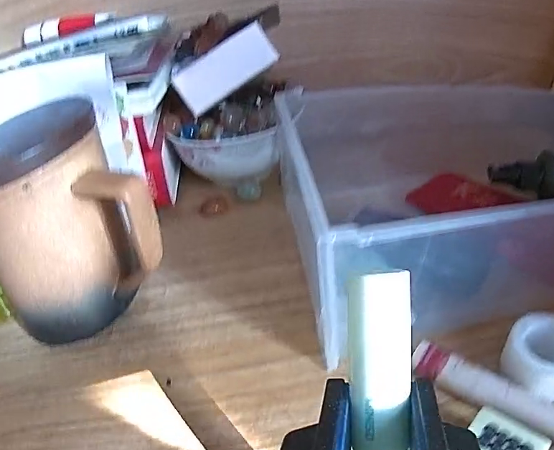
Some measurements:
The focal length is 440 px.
Input: Between the point at (x=324, y=225) and the point at (x=266, y=169), how much farther out is the latter? Use a full sentence.
Output: From the viewpoint, the point at (x=266, y=169) is farther than the point at (x=324, y=225) by approximately 16.7 centimetres.
Input: Out of the point at (x=509, y=415) and the point at (x=360, y=154), which is closer in? Use a full sentence.
Output: Comparing the point at (x=509, y=415) with the point at (x=360, y=154), the nearer to the camera is the point at (x=509, y=415).
Input: depth check: the point at (x=425, y=129) vs the point at (x=397, y=8), which is farther
Use a full sentence.
Output: In this photo, of the point at (x=425, y=129) and the point at (x=397, y=8), the more distant one is the point at (x=397, y=8).
Input: How far would I have to move to get from the point at (x=397, y=8) to the point at (x=324, y=225) in a straight line? Use a full sentence.
Output: The vector from the point at (x=397, y=8) to the point at (x=324, y=225) has a length of 28.6 centimetres.
Input: In this image, is the point at (x=182, y=189) over 50 centimetres away from the camera? True or false?
Output: False
